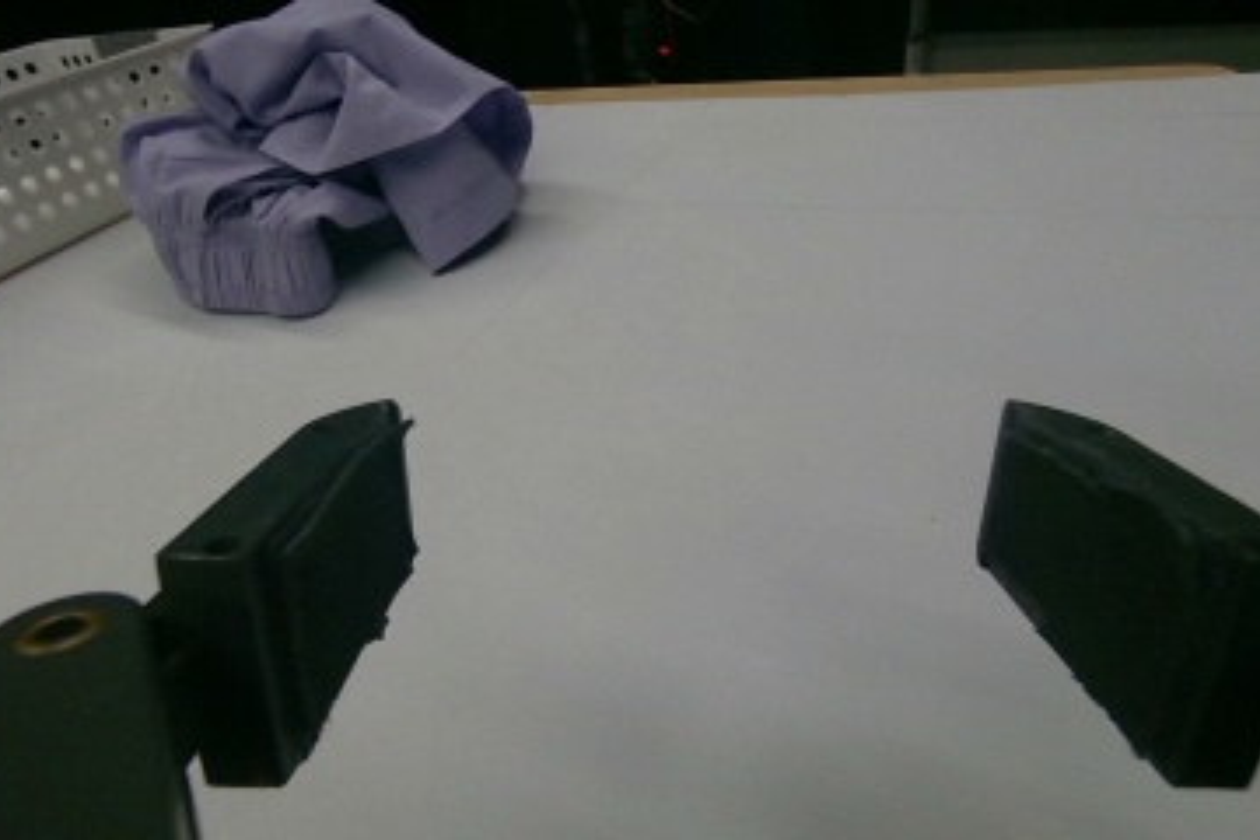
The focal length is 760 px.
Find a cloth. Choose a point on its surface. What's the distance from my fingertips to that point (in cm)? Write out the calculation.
Where the fingertips would meet: pixel (695, 463), depth ≈ 11.2 cm
Cloth: pixel (323, 148), depth ≈ 30.9 cm
Ahead = object depth − fingertip depth = 30.9 − 11.2 = 19.7 cm
Right of the fingertips ≈ -13.6 cm
Down from the fingertips ≈ -11.7 cm
Straight-line distance = √(ahead² + right² + down²) = √(19.7² + (-13.6)² + (-11.7)²) = 26.6 cm
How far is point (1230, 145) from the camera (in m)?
0.307
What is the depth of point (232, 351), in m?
0.305
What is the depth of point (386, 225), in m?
0.379
